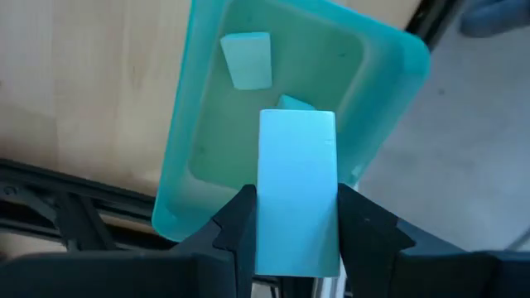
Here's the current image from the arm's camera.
Operator: Report the point-to-point distance between the green tray at x=203, y=99 and the teal block at x=298, y=190.
Robot: About 13.4 cm apart.
Operator: Out of the green tray at x=203, y=99 and the teal block at x=298, y=190, which is closer in?
Robot: That's the teal block.
Operator: 4 cm of clearance, enough for the teal block at x=298, y=190?
Robot: yep
Operator: What does the teal block at x=298, y=190 measure lengthwise?
Robot: Best guess, 5.9 cm.
